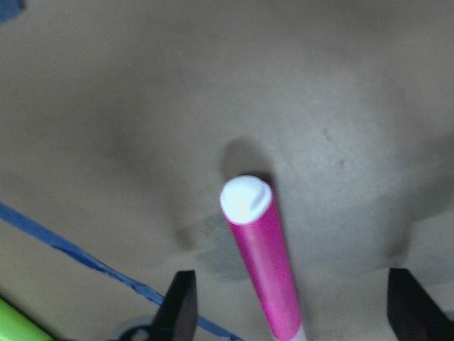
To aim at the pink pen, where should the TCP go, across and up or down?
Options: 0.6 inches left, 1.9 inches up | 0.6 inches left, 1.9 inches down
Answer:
0.6 inches left, 1.9 inches up
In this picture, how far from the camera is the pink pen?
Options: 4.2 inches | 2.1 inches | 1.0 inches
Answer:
4.2 inches
